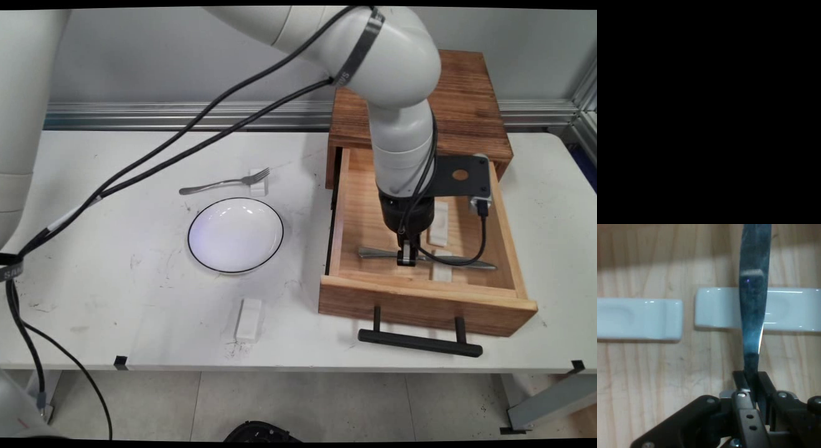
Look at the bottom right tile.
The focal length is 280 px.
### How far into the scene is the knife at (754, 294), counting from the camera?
17.6 centimetres from the camera.

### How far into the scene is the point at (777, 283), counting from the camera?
23.9 centimetres from the camera.

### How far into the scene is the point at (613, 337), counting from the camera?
24.3 centimetres from the camera.

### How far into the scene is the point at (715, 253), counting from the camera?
24.1 centimetres from the camera.

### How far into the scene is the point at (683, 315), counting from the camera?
24.2 centimetres from the camera.

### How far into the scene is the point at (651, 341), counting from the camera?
24.5 centimetres from the camera.

